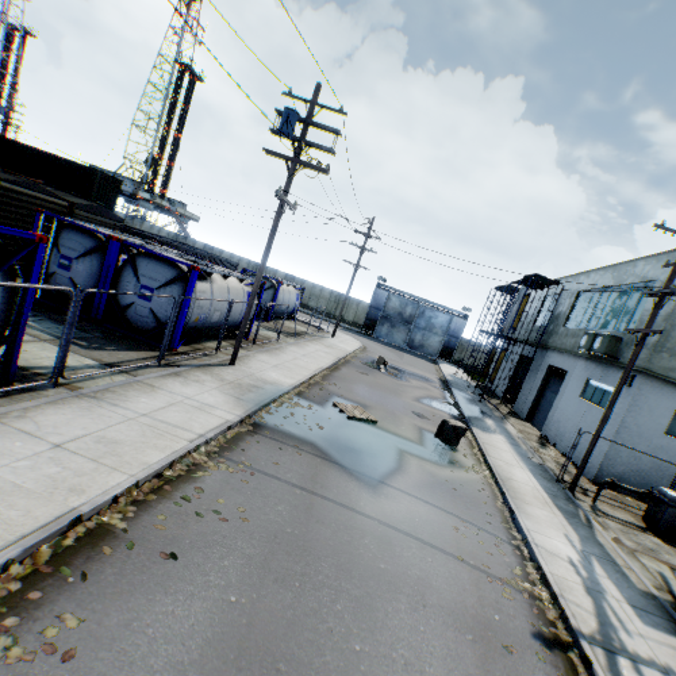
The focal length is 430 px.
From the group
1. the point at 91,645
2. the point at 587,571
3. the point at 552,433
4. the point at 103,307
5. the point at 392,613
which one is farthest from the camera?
the point at 552,433

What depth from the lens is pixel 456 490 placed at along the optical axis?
38.2 ft

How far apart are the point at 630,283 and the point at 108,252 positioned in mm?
21939

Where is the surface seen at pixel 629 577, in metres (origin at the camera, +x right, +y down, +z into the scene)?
(6.75, 5.57, 9.27)

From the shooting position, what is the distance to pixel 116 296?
50.9 ft

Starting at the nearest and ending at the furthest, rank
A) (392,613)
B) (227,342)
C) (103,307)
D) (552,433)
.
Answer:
(392,613) → (103,307) → (227,342) → (552,433)

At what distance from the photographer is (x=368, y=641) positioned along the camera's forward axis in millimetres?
5364

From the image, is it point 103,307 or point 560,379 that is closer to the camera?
point 103,307

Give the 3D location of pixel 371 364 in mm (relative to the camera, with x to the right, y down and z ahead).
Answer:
(2364, 1951, 29620)

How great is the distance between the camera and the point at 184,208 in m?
73.7

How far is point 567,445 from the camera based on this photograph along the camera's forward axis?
65.4 ft

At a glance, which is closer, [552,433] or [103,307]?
[103,307]

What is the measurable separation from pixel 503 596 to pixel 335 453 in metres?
5.34

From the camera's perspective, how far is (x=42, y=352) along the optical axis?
36.5 feet

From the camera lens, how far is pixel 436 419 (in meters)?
19.6

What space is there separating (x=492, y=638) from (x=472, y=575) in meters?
1.56

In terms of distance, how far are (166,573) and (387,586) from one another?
3.33 m

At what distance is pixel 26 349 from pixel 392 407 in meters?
13.2

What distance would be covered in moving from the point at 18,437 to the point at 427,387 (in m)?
24.0

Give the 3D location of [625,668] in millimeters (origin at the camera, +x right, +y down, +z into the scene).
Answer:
(4448, 5122, 6091)

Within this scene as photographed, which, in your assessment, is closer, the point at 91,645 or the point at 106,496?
the point at 91,645

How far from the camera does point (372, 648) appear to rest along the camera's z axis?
527 cm

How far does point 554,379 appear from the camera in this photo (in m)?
25.6
